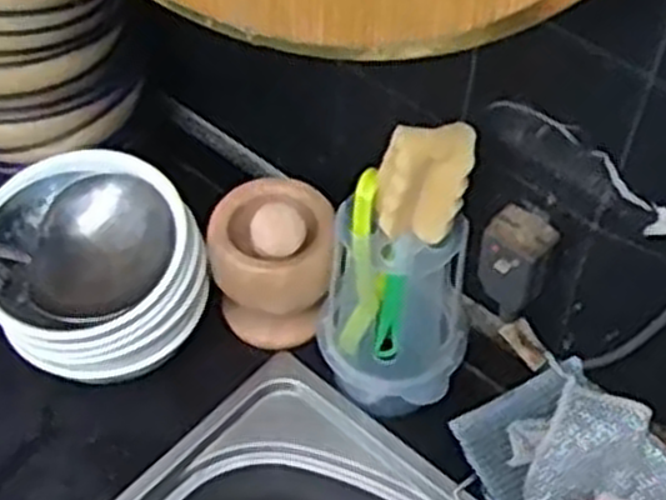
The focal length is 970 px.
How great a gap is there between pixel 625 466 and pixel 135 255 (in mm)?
384

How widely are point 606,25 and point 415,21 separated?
0.12 metres

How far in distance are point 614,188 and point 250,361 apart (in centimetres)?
33.5

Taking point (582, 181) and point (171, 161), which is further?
point (171, 161)

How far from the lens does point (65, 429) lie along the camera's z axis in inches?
30.17

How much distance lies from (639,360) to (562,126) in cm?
17.7

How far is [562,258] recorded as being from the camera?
0.63 m

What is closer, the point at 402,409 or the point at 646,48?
the point at 646,48

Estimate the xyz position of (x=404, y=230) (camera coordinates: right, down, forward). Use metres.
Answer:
(0.047, -0.012, 0.645)

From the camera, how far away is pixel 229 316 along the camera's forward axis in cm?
79.2

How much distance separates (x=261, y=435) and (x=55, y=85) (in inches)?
12.19

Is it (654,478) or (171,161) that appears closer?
(654,478)

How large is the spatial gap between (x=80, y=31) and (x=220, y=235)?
182 mm

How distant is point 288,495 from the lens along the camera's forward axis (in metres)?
0.77

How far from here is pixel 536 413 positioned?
55.5 cm

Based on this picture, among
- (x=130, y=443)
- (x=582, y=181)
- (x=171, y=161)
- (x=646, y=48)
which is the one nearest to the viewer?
(x=646, y=48)

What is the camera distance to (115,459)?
736 millimetres

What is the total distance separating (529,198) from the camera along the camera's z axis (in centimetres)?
63.0

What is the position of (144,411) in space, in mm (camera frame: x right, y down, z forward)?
(-151, 130, 767)

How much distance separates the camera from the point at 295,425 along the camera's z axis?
0.77 metres

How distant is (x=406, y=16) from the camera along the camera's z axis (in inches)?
18.62

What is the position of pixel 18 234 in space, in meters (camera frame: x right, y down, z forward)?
(-0.244, -0.012, 0.747)

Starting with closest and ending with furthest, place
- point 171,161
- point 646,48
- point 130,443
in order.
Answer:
1. point 646,48
2. point 130,443
3. point 171,161
